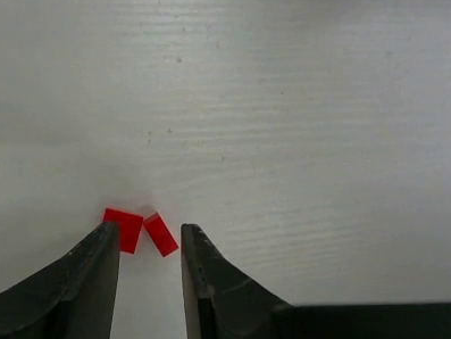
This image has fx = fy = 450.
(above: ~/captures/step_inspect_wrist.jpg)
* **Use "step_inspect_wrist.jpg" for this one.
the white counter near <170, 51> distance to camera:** 0.179 m
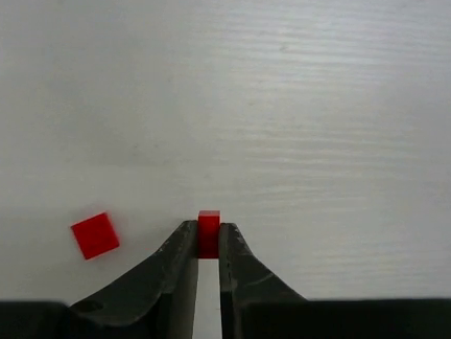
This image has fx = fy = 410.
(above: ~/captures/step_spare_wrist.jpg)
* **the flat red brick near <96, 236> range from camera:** 0.173 m
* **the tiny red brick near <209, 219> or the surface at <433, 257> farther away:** the surface at <433, 257>
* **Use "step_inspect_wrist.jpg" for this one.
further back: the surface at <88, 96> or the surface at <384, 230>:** the surface at <384, 230>
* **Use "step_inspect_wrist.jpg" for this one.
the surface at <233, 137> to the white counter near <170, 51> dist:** 0.043 m
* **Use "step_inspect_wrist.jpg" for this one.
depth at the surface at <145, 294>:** 0.186 m
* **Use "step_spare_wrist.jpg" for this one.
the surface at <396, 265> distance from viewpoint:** 0.188 m
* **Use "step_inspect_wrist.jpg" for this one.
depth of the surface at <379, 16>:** 0.200 m
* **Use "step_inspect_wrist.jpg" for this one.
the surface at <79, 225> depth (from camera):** 0.176 m
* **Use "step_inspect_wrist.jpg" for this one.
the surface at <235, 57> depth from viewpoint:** 0.186 m
